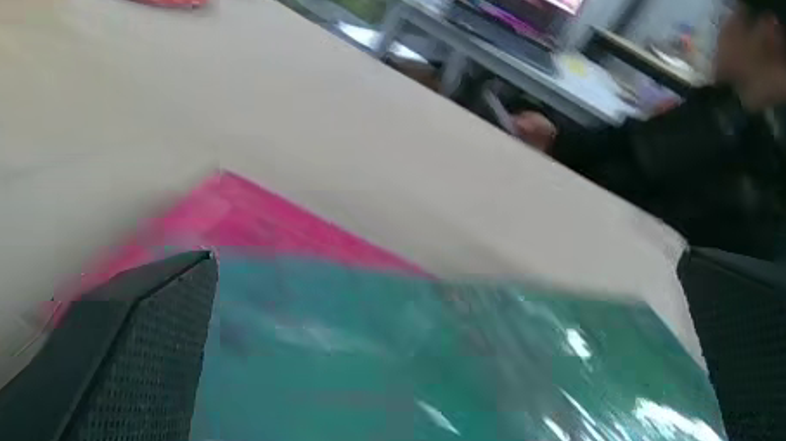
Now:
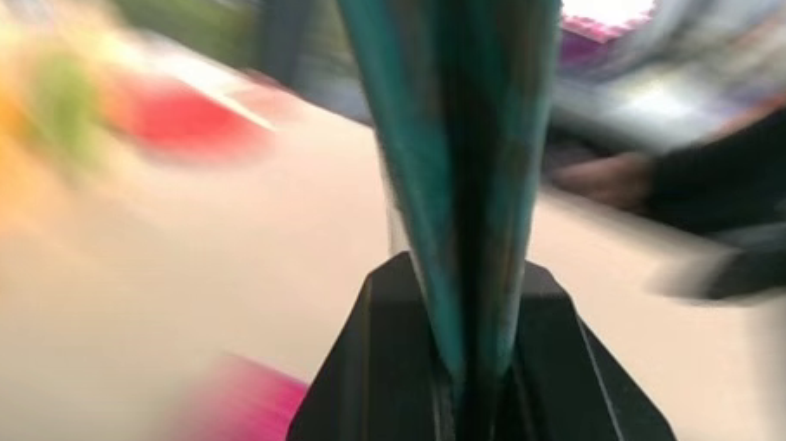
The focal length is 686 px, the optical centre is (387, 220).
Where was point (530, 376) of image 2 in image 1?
on the gripper
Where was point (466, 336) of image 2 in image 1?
moved
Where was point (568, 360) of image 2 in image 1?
on the gripper
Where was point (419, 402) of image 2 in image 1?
on the gripper
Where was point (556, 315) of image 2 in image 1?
on the gripper
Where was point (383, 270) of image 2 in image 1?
on the gripper
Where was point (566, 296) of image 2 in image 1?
on the gripper
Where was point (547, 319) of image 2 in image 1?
on the gripper
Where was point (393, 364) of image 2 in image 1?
on the gripper
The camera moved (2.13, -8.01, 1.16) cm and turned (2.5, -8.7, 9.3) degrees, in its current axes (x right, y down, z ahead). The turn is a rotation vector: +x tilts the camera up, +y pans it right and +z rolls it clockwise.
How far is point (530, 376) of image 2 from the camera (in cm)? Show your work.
Same point in image 1: it moves with the camera, so can't triangulate
Depth by eye ~ 6.4 cm
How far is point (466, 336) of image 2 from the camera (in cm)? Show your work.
Same point in image 1: it moved, so can't triangulate
Depth by eye ~ 6.7 cm
